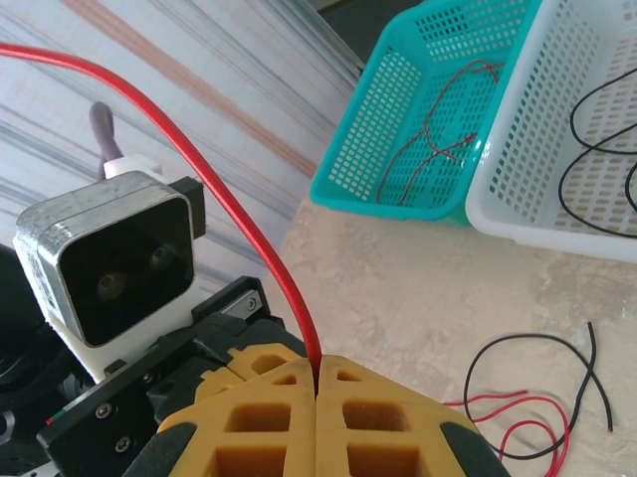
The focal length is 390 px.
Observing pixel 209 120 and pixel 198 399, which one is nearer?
pixel 198 399

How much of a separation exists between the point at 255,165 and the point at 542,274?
566 mm

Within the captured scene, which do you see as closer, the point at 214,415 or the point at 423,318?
the point at 214,415

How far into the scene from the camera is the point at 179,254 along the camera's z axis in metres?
0.132

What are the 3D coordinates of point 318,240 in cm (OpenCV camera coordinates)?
(0.3, 0.9, 71.2)

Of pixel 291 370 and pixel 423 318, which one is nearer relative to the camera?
pixel 291 370

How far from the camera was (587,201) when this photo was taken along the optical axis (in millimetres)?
408

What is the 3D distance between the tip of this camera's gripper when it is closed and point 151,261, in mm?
66

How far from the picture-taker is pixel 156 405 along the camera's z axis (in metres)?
0.128

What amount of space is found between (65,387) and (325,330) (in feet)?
1.468

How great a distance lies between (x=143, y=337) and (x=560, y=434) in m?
0.376

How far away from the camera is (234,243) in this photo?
2.644ft

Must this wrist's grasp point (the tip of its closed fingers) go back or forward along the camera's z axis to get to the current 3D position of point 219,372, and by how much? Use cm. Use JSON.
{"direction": "forward", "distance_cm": 3.7}

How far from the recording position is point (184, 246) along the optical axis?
0.434 ft

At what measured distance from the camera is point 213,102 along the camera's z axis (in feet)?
2.399

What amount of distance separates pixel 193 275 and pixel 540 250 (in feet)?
1.336

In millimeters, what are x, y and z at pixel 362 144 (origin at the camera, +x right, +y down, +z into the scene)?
(75, -148, 635)

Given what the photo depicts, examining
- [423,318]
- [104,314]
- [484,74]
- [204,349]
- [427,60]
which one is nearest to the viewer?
[104,314]

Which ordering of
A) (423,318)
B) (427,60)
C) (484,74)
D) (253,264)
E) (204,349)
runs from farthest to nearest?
(253,264)
(427,60)
(484,74)
(423,318)
(204,349)

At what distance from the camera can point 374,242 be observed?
24.06 inches

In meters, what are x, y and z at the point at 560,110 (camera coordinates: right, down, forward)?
(0.277, -0.142, 0.440)

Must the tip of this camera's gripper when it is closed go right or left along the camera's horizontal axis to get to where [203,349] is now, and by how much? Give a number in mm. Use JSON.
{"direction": "left", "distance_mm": 42}

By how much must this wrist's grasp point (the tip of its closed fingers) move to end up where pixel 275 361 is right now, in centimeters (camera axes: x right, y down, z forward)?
(-1.5, 1.0, 4.3)

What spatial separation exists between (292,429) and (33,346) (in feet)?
0.525

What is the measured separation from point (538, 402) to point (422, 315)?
6.31 inches

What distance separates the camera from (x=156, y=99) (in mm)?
674

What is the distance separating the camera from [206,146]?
73.8 centimetres
